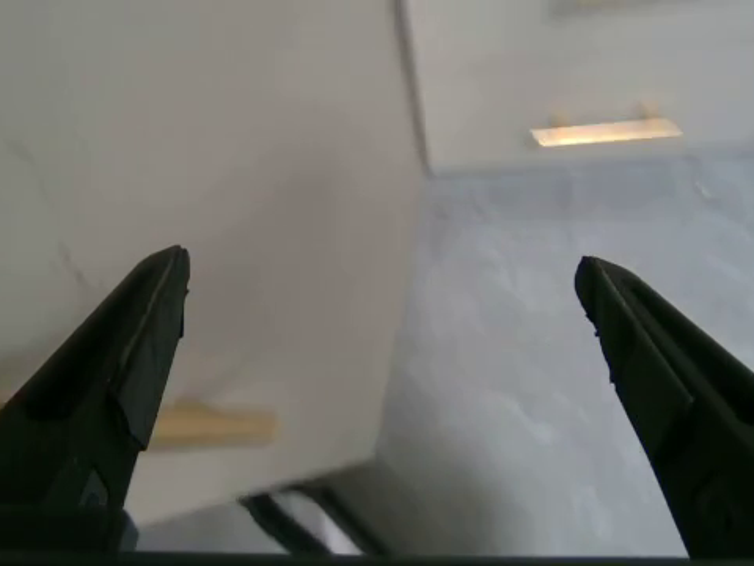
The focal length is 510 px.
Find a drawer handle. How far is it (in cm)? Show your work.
Position in the image: (652, 128)
Edges: (535, 139), (677, 126)
Size in the image = sqrt((677 - 535)^2 + (139 - 126)^2) = 143 px
True size: about 14.4 cm
Distance from the camera = focal length * true size / size in the image = 510 * 14.4 / 143 = 51.4 cm
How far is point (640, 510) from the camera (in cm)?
64.3
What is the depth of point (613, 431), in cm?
67.4
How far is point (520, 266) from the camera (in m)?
0.762
